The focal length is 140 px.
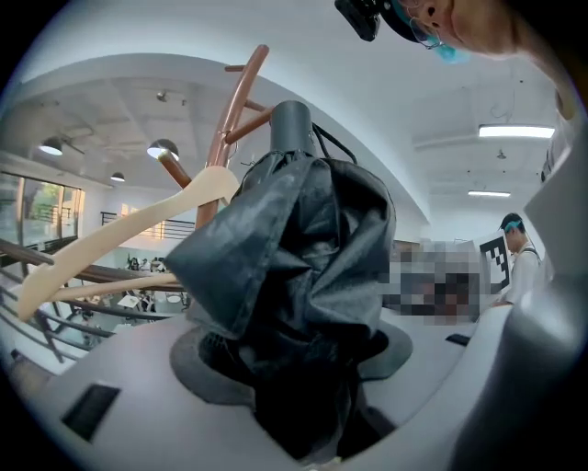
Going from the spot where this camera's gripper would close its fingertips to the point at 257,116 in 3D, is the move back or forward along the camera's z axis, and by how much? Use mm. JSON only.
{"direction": "forward", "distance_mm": 65}

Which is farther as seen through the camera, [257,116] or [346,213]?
[257,116]

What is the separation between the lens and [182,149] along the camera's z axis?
318.0cm

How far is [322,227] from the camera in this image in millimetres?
65

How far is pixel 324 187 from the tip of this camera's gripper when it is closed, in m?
0.09

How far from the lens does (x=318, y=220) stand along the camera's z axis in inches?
2.55

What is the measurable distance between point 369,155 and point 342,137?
16.57 inches

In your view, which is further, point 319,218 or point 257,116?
point 257,116

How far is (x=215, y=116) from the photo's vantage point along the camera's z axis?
2218 mm

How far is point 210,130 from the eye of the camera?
2.67 metres

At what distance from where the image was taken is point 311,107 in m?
0.82

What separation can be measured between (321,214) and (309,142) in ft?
0.23

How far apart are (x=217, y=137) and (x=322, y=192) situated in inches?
9.01

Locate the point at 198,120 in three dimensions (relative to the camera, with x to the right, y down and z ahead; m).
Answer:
(-2.159, -2.568, 2.270)

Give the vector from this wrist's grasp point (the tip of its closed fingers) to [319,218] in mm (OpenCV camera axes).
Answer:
(4, -60, -45)

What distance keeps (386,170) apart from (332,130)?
99.1 cm

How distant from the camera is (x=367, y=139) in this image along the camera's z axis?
115.8 cm

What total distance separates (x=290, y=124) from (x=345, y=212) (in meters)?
0.09

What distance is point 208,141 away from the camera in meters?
3.10

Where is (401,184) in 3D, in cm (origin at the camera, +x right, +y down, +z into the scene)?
(163.4, -73.9, 171.7)

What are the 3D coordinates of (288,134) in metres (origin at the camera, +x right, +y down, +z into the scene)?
(-0.003, -0.074, 0.091)

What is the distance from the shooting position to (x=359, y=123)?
41.46 inches

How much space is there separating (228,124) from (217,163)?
0.247 feet
